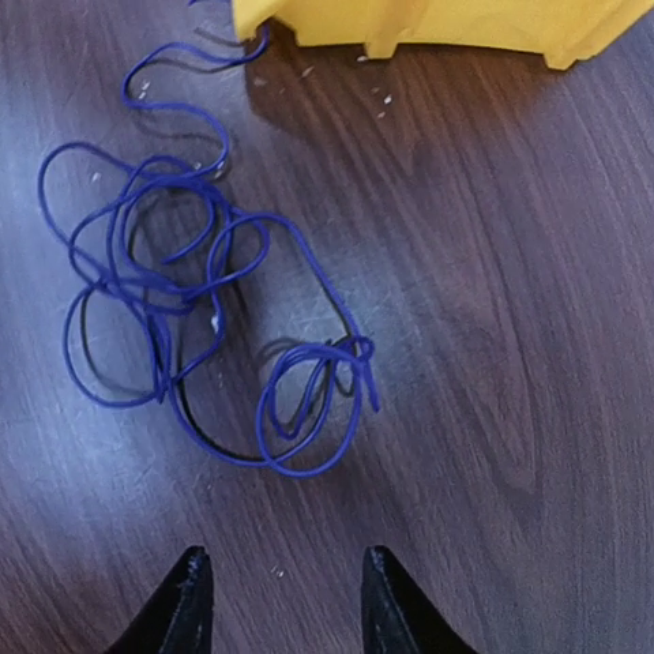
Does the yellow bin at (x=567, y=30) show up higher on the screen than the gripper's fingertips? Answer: Yes.
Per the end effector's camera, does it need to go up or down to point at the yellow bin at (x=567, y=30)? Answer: Move the hand up.
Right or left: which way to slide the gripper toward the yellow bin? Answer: Confirmed: right.
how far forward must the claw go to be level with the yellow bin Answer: About 0.114 m, forward only.
